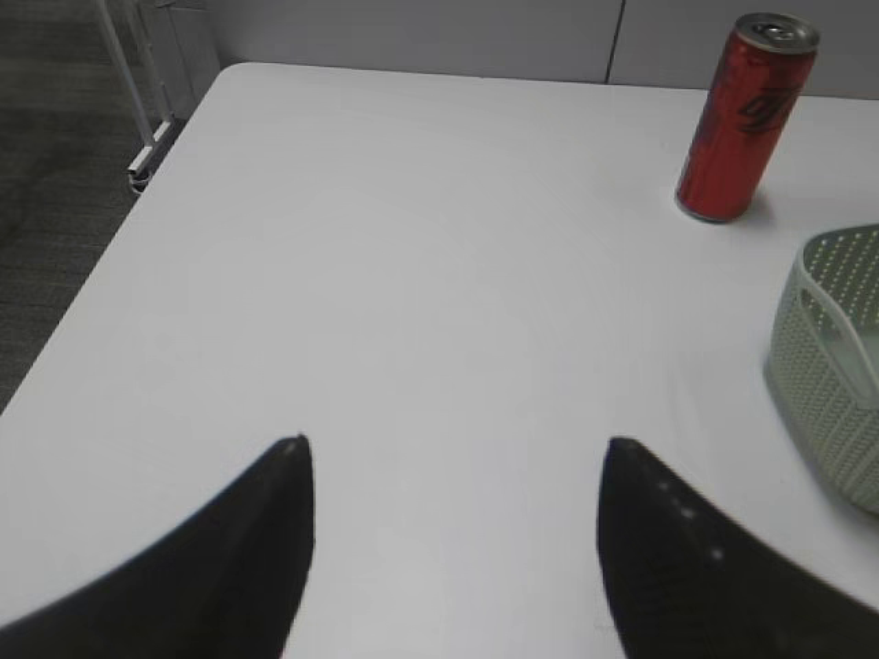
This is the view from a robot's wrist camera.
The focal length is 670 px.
Image up/down needed from the gripper's centerline for the red drink can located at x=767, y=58 - up
sideways move to the red drink can - right: 201 mm
remaining stroke from the gripper tips to the red drink can - 361 mm
